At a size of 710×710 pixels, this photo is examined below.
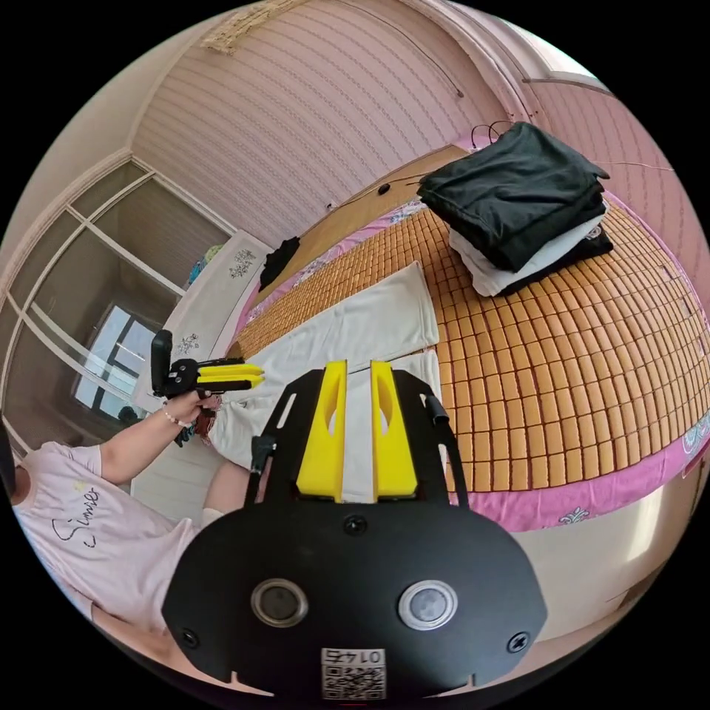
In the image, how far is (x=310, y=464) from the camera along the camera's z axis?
0.065m

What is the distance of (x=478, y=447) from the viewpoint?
0.760 ft

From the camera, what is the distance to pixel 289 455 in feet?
0.221

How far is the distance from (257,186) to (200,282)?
99.6 cm

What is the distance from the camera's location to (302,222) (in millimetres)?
1661

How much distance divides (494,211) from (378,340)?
0.313m

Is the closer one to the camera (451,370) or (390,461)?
(390,461)

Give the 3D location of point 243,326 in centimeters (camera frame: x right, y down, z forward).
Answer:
(-83.6, -26.5, 139.5)

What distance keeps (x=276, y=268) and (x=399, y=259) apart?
1.332 metres

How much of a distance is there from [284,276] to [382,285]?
3.466 feet

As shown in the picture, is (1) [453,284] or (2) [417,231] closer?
(1) [453,284]

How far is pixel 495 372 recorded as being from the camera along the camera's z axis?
25.9cm

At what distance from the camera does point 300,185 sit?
1.344m

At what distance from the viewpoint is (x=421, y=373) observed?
33.0cm

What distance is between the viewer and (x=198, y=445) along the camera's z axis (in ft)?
4.131

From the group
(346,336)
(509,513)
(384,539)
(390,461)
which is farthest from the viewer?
(346,336)

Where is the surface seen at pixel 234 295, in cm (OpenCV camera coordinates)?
(-105.8, -57.9, 157.4)

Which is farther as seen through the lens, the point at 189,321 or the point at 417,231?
the point at 189,321

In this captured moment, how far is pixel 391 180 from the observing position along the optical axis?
1014 mm

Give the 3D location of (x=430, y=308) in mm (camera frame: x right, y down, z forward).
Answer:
(143, -104, 381)

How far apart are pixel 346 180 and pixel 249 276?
1192mm

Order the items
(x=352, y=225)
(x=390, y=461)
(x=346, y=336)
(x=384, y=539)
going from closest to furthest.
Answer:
(x=384, y=539)
(x=390, y=461)
(x=346, y=336)
(x=352, y=225)

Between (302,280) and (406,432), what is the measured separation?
1076mm
